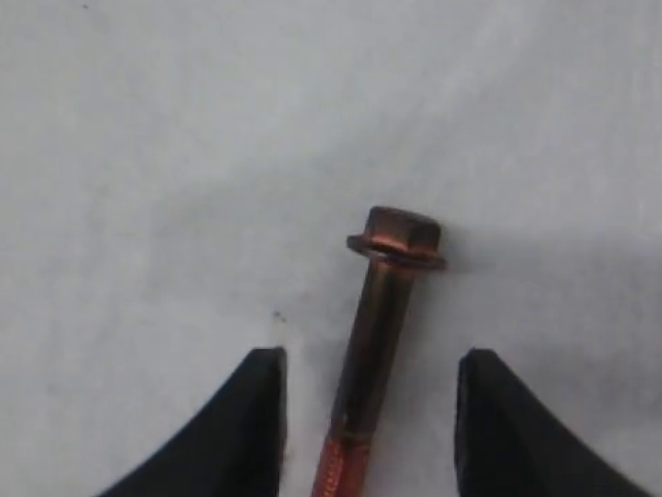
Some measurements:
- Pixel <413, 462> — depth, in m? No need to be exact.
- Estimated at 0.13 m.
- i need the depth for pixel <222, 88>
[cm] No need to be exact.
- It's about 13 cm away.
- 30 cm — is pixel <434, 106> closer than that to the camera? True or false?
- true
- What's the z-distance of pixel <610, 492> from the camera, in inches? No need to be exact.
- Looks like 3 in.
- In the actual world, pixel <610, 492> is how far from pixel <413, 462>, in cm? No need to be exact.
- Somewhere around 7 cm.
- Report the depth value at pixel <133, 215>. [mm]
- Its depth is about 135 mm.
